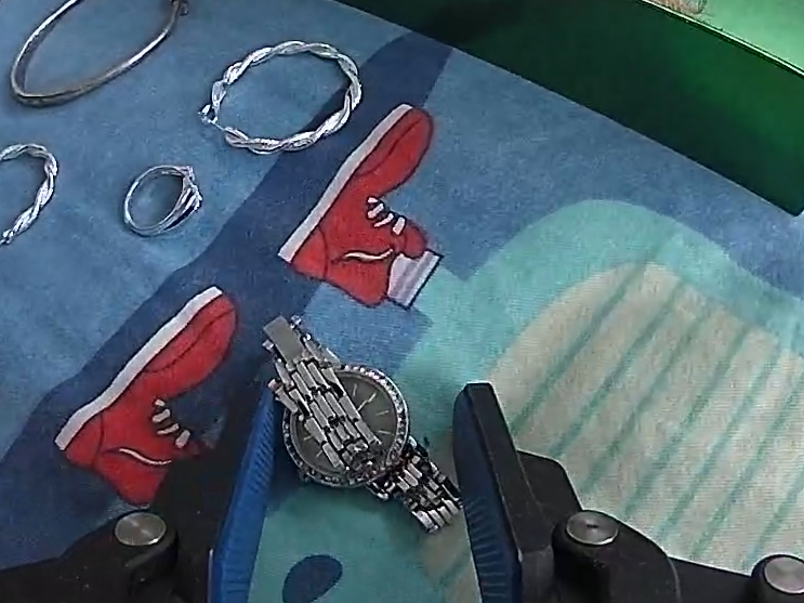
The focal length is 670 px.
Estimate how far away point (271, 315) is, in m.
0.134
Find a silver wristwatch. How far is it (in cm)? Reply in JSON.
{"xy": [344, 421], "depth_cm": 11.3}
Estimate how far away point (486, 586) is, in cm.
8.0
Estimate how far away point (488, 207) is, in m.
0.141
